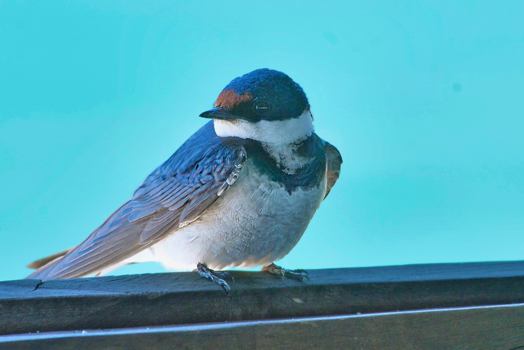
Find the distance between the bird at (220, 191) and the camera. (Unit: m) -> The bird at (220, 191) sits about 0.332 meters away.
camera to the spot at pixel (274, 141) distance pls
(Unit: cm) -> About 34.1 centimeters from the camera.
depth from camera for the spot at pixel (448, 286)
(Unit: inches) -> About 13.2 inches.
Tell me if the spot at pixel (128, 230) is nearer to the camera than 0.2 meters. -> No
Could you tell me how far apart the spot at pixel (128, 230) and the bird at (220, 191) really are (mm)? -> Just about 50 millimeters.
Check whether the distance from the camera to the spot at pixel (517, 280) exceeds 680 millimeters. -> No
